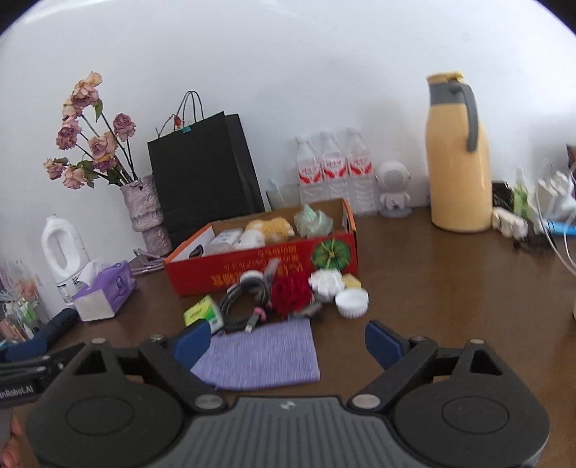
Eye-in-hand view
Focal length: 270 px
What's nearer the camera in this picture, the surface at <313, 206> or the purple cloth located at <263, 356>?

purple cloth located at <263, 356>

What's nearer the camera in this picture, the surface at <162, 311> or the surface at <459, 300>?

surface at <459, 300>

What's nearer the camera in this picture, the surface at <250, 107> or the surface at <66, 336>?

surface at <66, 336>

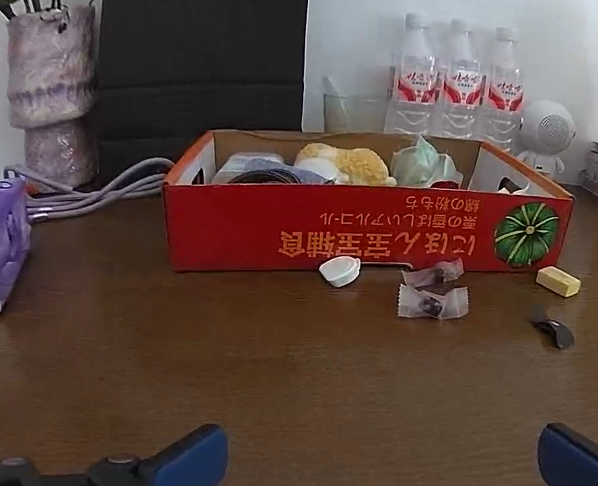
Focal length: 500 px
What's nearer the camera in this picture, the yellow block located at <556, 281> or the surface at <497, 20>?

yellow block located at <556, 281>

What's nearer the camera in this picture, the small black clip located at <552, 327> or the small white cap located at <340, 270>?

small black clip

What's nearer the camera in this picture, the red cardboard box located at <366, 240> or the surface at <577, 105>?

red cardboard box located at <366, 240>

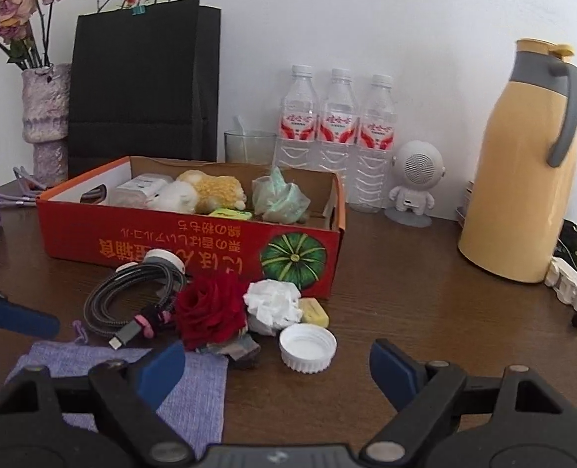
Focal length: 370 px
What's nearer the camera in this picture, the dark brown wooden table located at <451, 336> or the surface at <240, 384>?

surface at <240, 384>

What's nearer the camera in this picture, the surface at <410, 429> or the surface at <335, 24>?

surface at <410, 429>

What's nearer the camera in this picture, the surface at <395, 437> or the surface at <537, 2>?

surface at <395, 437>

